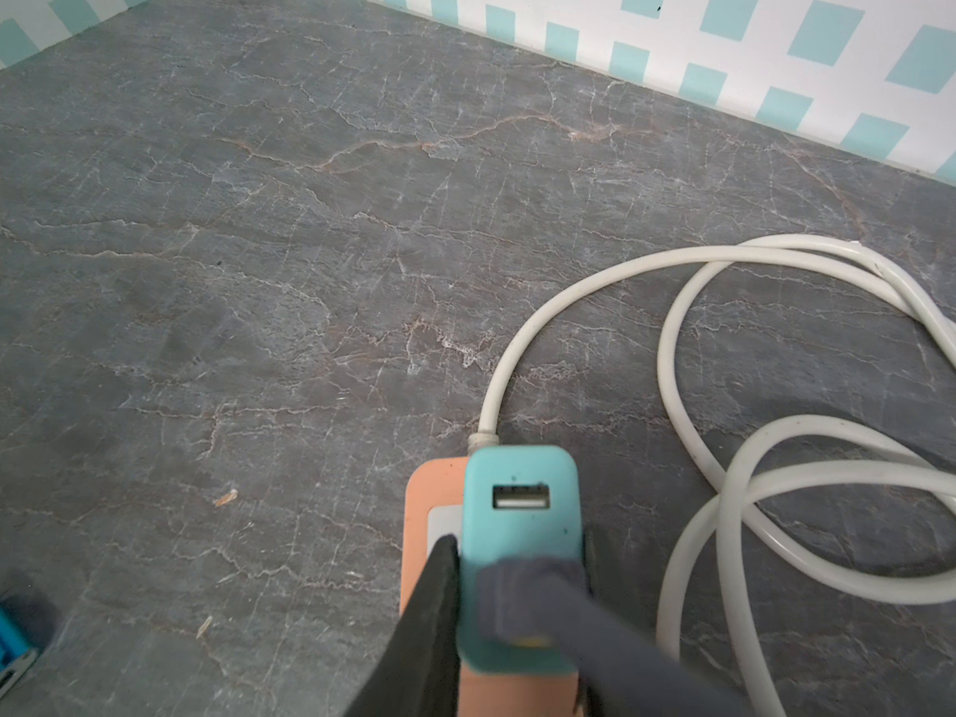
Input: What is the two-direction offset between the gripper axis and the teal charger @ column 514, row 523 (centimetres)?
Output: right: 0.0 / up: 2.1
